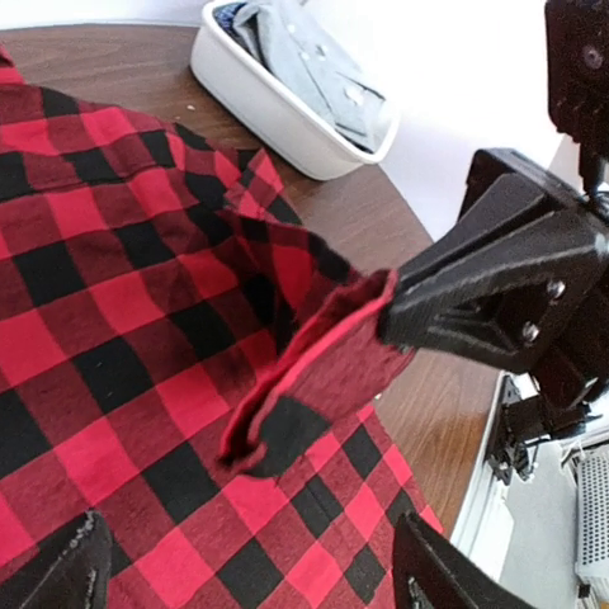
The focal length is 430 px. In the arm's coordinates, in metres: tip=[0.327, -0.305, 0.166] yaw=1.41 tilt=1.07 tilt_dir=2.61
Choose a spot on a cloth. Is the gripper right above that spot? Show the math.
Cloth: pixel (88, 314)
Where the gripper would land: (96, 531)
Offset right in the picture ≈ -0.024 m
Offset up in the picture ≈ 0.131 m
Picture right, in the arm's axes = (cos(yaw), sin(yaw)) = (cos(1.41), sin(1.41)) = (0.160, 0.987)
Picture up, in the arm's axes = (-sin(yaw), cos(yaw)) = (-0.987, 0.160)
Move = offset right × picture right + offset up × picture up = -0.024 × (0.160, 0.987) + 0.131 × (-0.987, 0.160) = (-0.133, -0.003) m
Target = tip + move = (0.327, -0.305) + (-0.133, -0.003) = (0.194, -0.308) m
Distance to move = √((-0.133)² + (-0.003)²) = 0.133 m
Lined up (within 0.02 m)? 0.133 ≥ 0.02, so no
